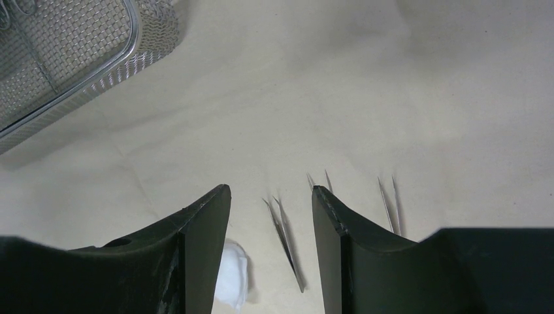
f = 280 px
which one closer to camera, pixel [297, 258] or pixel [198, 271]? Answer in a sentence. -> Of pixel [297, 258] and pixel [198, 271], the shallower in depth is pixel [198, 271].
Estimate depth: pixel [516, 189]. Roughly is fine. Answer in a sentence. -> Along the camera's viewing axis, pixel [516, 189] is 225mm out.
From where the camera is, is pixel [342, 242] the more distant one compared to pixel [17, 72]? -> no
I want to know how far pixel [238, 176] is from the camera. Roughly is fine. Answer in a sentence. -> The camera sees pixel [238, 176] at a depth of 283mm.
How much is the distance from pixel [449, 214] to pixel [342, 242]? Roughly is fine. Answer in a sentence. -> The vector from pixel [449, 214] to pixel [342, 242] has a length of 214mm.
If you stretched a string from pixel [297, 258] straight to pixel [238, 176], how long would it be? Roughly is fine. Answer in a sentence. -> From pixel [297, 258] to pixel [238, 176] it is 107mm.
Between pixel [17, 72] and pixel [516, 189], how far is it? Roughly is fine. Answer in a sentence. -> From pixel [516, 189] to pixel [17, 72] it is 495mm.
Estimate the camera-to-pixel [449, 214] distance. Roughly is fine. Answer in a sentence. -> Relative to the camera, pixel [449, 214] sits at a depth of 245mm.
